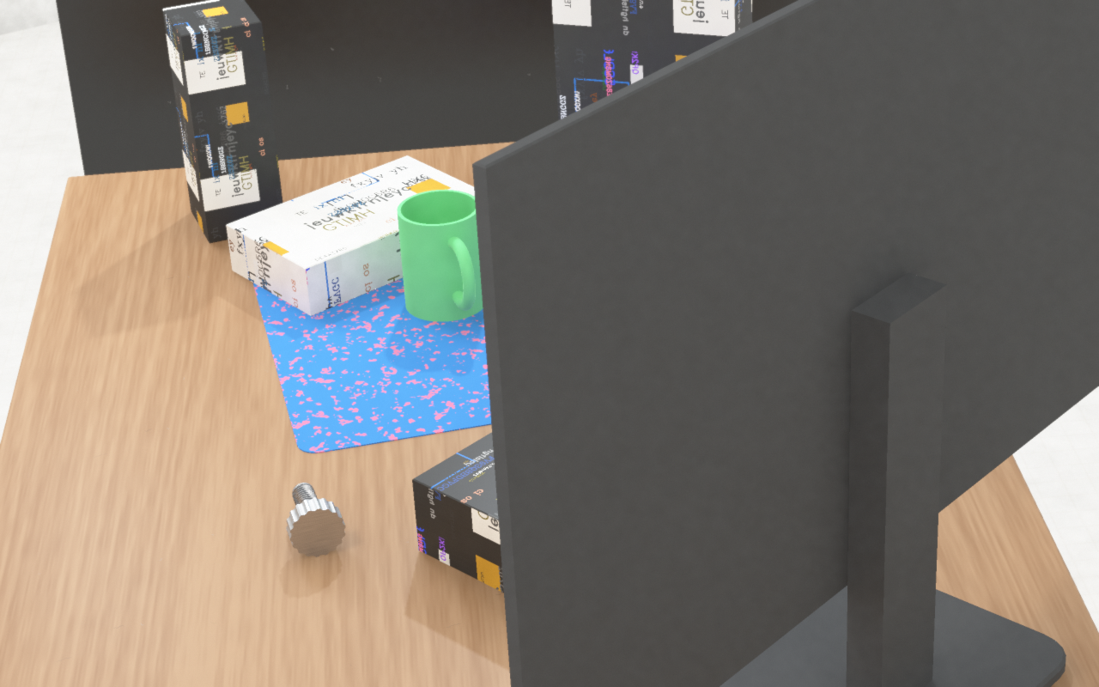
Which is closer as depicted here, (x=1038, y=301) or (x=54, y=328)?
(x=1038, y=301)

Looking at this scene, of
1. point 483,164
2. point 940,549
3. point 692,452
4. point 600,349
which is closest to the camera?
point 483,164

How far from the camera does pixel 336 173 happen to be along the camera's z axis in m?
2.11

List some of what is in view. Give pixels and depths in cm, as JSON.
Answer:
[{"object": "box", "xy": [223, 112], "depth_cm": 194.2}, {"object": "mug", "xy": [440, 255], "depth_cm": 181.4}]

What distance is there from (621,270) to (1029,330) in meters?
0.43

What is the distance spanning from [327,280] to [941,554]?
23.04 inches

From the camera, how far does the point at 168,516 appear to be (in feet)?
5.29

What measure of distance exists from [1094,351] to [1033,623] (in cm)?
18.3

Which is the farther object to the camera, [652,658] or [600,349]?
[652,658]

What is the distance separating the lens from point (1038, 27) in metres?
1.31

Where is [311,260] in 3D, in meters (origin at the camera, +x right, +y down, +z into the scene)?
(-0.192, -0.067, 1.852)

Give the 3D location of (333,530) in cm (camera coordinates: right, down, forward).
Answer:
(-14.6, 12.6, 155.4)

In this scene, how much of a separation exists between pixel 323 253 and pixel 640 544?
763mm

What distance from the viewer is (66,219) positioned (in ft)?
6.73

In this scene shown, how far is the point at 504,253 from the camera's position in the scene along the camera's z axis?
1006 millimetres

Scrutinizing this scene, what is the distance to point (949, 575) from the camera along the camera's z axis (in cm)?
150.3

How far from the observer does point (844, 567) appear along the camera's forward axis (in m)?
1.32

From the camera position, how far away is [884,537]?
1.29m
